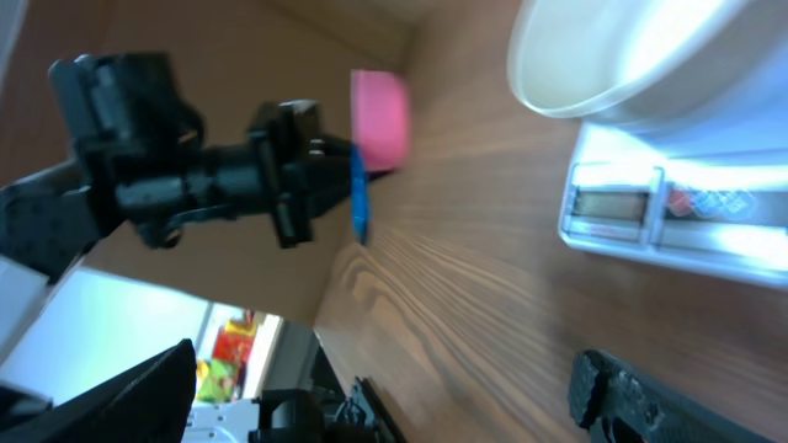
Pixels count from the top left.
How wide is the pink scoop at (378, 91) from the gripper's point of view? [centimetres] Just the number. 4.0
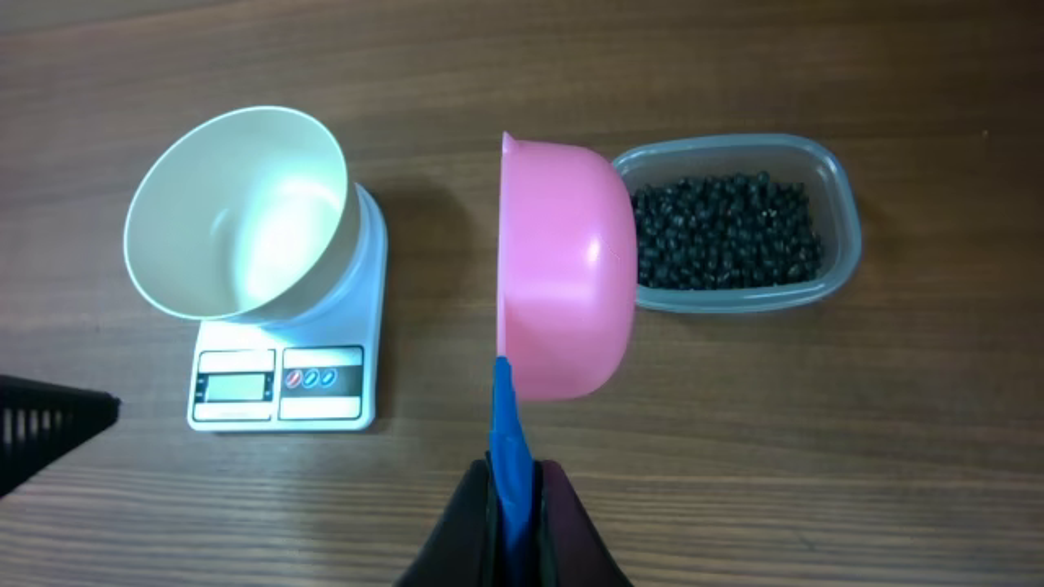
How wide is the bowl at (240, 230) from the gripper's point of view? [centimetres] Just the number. 16.8
